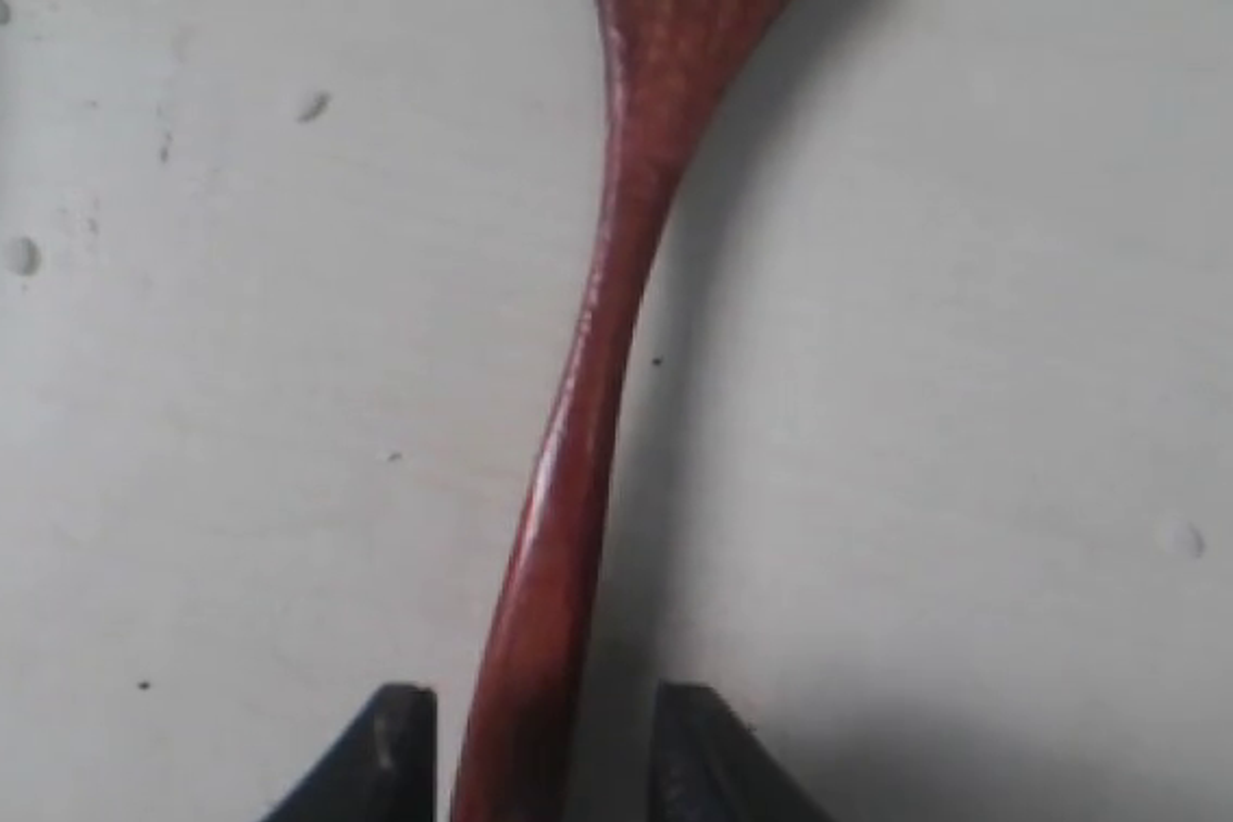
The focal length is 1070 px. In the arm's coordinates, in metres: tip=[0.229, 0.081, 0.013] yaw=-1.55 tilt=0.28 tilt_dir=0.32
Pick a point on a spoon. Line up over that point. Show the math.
Spoon: pixel (675, 51)
Going straight down, the gripper lands at: (557, 717)
Gap right in the picture ≈ 0.013 m
Gap up in the picture ≈ 0.083 m
Picture right, in the arm's axes = (cos(yaw), sin(yaw)) = (cos(-1.55), sin(-1.55)) = (0.021, -1.000)
Picture up, in the arm's axes = (-sin(yaw), cos(yaw)) = (1.000, 0.021)
Move = gap right × picture right + gap up × picture up = 0.013 × (0.021, -1.000) + 0.083 × (1.000, 0.021) = (0.083, -0.011) m
Target = tip + move = (0.229, 0.081) + (0.083, -0.011) = (0.312, 0.070) m
Distance to move = √(0.083² + (-0.011)²) = 0.084 m
Lined up already (within 0.02 m)? 0.084 ≥ 0.02, so no
